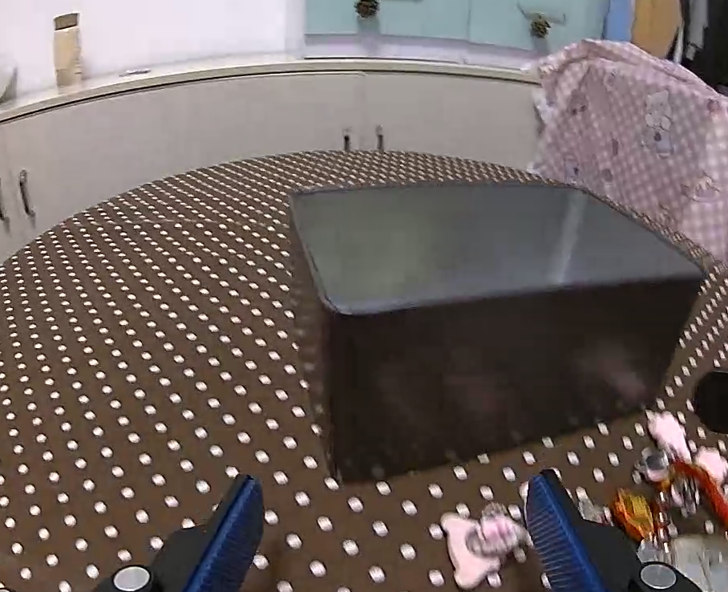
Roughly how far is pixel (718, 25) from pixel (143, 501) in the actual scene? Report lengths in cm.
Around 156.3 centimeters.
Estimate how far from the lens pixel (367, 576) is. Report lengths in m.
Around 0.123 meters.
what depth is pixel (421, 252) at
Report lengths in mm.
Around 147 millimeters.
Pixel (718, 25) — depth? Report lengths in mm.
Around 954 millimeters.
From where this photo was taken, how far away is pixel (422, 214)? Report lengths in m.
Around 0.176 meters.
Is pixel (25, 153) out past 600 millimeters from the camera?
Yes.
